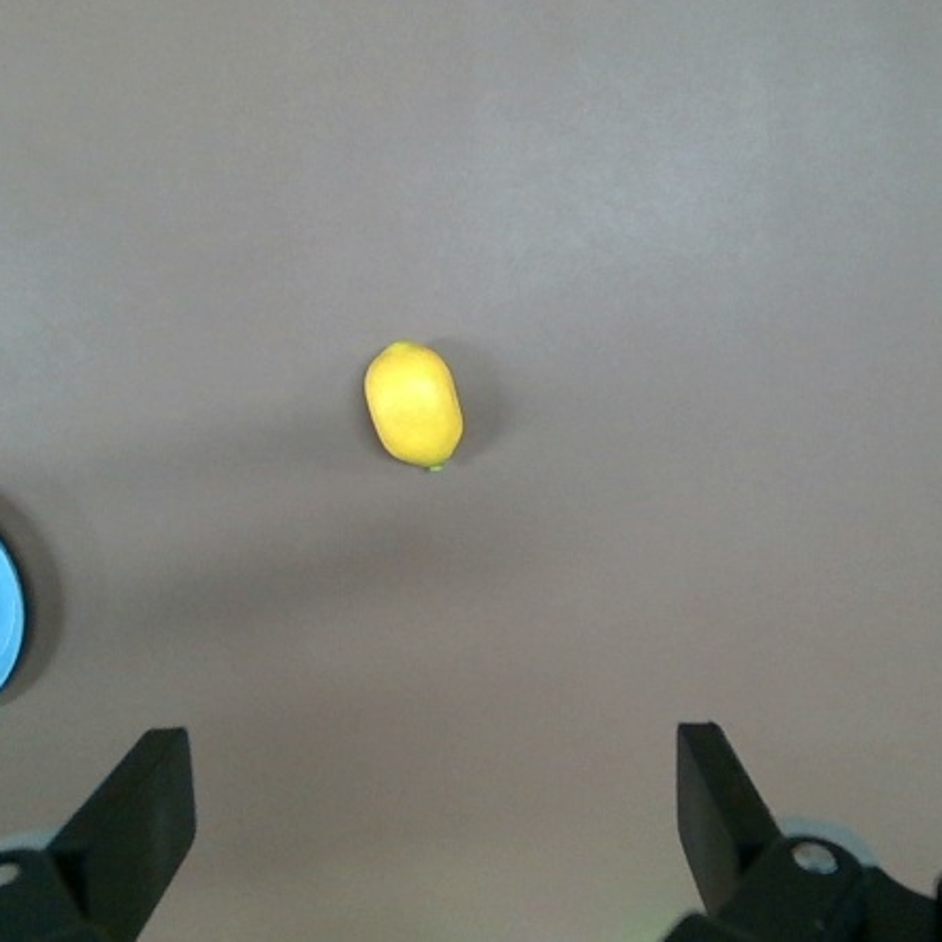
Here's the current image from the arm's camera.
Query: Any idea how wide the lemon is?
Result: Approximately 6 cm
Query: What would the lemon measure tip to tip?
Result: Approximately 9 cm
